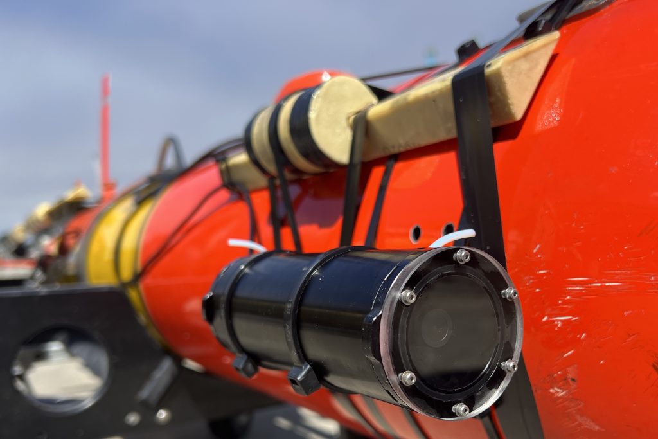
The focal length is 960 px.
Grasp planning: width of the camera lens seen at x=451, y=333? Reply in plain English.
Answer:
That'd be about 2.9 inches.
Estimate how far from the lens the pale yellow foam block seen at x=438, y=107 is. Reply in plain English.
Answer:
Close to 26.7 inches.
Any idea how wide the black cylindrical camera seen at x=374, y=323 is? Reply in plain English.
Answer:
Close to 3.6 inches.
